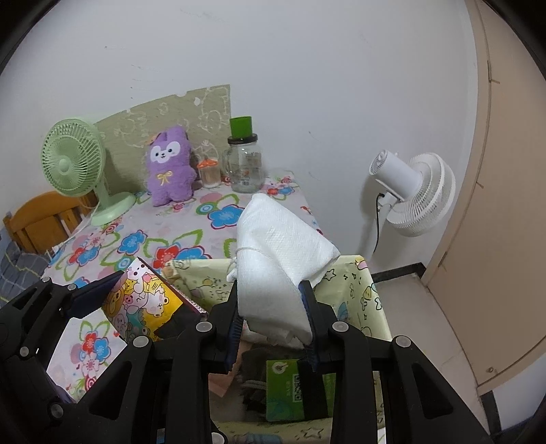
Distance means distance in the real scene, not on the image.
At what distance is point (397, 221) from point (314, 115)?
408 millimetres

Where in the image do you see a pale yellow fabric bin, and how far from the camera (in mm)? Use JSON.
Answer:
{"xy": [362, 290], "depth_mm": 170}

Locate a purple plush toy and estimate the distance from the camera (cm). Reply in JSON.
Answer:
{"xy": [170, 171], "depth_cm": 47.8}

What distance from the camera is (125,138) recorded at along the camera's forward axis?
1.642ft

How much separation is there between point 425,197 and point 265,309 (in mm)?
595

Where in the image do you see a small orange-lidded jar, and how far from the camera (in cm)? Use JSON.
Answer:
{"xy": [209, 174], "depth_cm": 54.3}

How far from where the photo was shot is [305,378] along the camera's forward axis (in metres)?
0.130

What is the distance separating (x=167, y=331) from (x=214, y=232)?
31.0 cm

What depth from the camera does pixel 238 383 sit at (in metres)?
0.172

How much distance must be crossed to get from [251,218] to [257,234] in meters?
0.013

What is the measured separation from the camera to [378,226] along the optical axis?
0.632 m

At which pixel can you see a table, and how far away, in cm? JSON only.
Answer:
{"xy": [190, 235], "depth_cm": 39.6}

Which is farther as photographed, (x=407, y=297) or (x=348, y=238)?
(x=407, y=297)

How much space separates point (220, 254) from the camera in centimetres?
34.8

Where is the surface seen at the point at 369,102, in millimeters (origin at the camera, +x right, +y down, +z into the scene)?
(315, -424, 530)

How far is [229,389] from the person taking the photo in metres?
0.165

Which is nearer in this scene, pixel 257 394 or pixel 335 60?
pixel 257 394

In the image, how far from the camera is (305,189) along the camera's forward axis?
704 millimetres

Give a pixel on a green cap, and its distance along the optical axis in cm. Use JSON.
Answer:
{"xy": [241, 127], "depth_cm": 43.4}

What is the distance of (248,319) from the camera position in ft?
0.285

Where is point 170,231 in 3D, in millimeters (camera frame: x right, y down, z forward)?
(-214, -7, 412)

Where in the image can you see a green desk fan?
(76,160)

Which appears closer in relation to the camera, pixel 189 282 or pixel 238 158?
pixel 189 282
